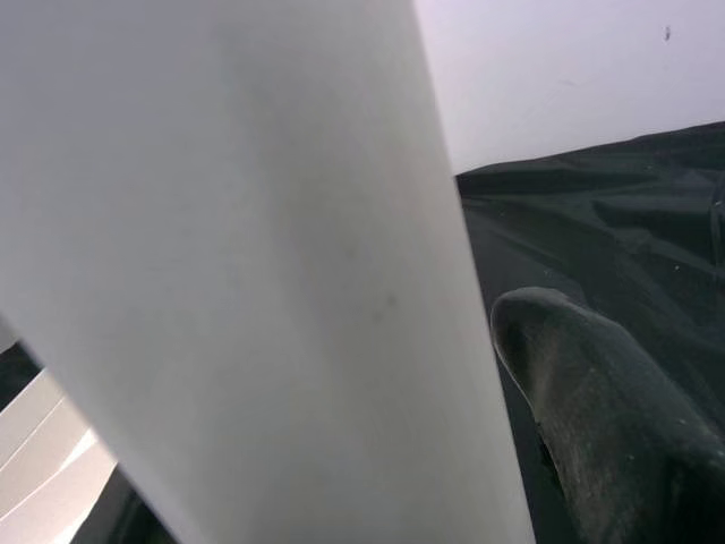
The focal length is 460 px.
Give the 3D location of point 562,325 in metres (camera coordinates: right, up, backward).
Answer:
(0.034, -0.010, -0.077)

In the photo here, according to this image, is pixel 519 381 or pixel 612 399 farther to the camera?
pixel 519 381

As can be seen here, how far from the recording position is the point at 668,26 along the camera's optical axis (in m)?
0.47

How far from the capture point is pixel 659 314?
0.28m

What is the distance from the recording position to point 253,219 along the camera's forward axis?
0.10 metres

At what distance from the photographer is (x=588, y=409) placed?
6.6 centimetres

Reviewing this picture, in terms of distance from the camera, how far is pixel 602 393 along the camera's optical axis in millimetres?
65

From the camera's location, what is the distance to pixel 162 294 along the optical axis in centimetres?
6.6

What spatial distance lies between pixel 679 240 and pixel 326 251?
14.31 inches

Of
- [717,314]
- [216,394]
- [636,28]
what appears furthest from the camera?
[636,28]

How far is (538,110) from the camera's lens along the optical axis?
0.52 metres

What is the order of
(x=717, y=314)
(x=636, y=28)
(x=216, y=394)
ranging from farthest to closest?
(x=636, y=28) > (x=717, y=314) > (x=216, y=394)

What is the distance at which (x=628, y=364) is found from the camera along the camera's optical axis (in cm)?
6.5

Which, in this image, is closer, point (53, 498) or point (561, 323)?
point (561, 323)

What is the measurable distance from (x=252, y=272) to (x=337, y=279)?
1.2cm

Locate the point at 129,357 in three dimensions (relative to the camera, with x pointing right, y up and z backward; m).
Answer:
(-0.041, -0.017, -0.081)

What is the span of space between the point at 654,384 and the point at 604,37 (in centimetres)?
53.8

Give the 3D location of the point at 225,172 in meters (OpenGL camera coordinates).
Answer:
(-0.032, 0.021, -0.106)

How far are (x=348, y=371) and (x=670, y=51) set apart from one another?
585 mm

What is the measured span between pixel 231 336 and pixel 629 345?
0.192 ft

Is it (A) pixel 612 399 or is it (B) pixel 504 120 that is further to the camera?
(B) pixel 504 120

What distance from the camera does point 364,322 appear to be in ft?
0.21
